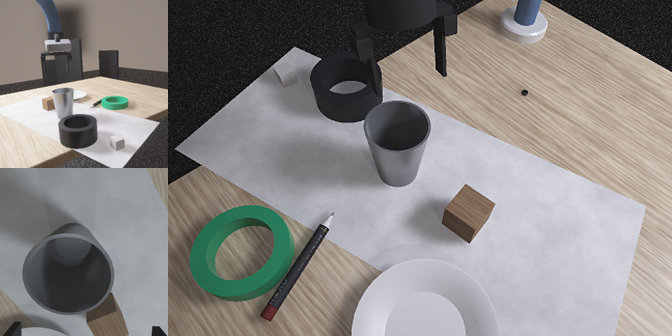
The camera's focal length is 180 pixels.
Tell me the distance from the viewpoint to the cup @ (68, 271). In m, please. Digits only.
0.233
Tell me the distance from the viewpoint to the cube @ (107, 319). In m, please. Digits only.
0.245
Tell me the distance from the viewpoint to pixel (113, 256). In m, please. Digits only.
0.262
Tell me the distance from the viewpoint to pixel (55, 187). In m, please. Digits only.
0.227
